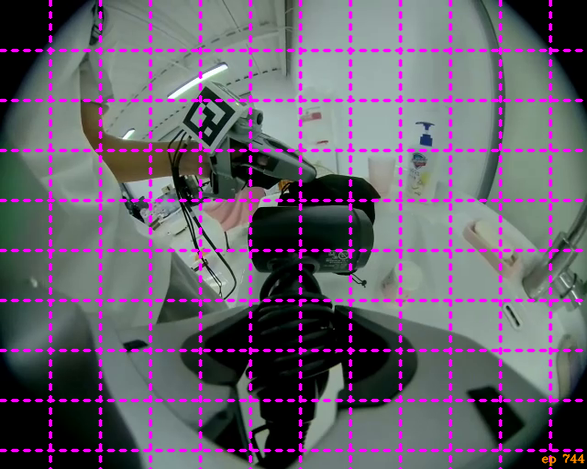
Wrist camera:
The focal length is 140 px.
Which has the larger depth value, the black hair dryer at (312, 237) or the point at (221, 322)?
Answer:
the black hair dryer at (312, 237)
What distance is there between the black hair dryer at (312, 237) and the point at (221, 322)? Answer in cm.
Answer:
9.5 centimeters
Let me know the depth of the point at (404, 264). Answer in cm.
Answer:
20.5 centimeters
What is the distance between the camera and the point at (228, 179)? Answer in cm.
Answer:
18.8 centimeters
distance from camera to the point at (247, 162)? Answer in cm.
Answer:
16.6 centimeters
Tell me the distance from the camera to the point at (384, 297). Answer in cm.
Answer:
23.3 centimeters
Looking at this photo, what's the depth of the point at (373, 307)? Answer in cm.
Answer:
24.3 centimeters
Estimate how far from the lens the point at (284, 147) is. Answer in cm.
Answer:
20.0 centimeters
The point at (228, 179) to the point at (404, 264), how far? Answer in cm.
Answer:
32.5 centimeters
